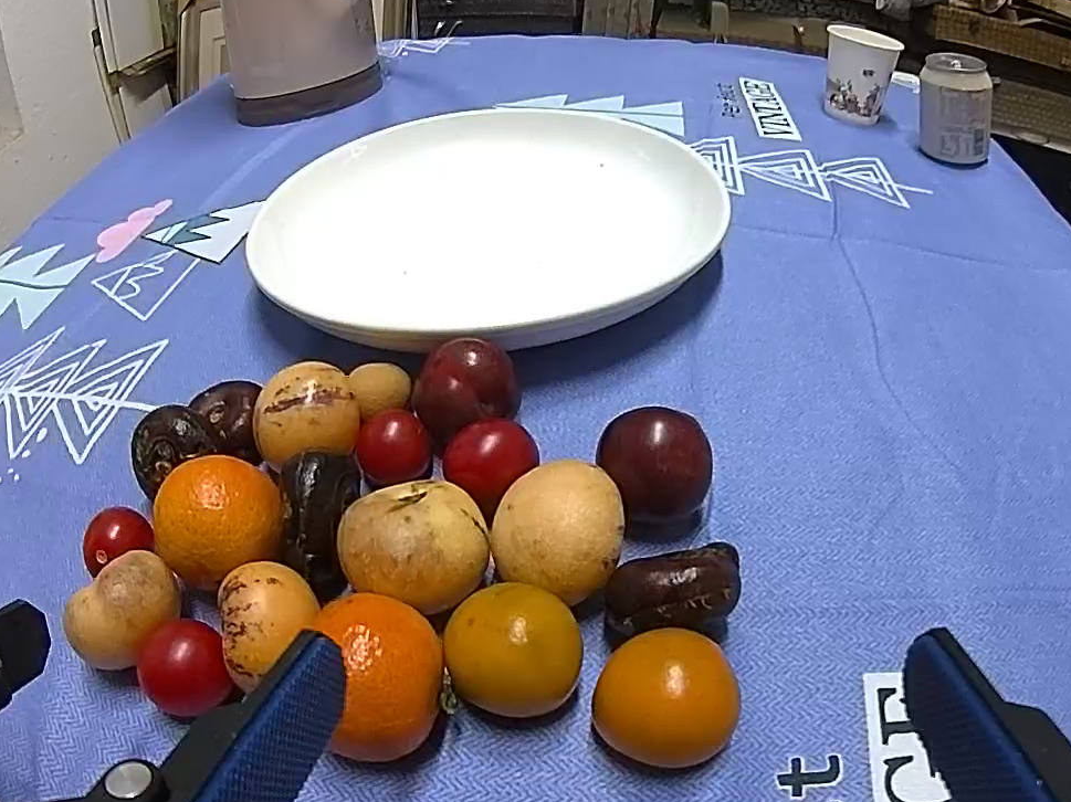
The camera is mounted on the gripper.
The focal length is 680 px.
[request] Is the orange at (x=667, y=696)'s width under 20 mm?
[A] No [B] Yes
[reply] A
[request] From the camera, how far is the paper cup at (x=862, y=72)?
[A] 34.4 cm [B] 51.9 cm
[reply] B
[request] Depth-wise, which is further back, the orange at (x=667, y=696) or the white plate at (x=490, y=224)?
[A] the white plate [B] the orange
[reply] A
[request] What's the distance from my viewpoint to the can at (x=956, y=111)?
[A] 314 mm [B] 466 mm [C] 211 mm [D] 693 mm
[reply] B
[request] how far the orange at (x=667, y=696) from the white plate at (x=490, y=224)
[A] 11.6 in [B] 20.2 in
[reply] A
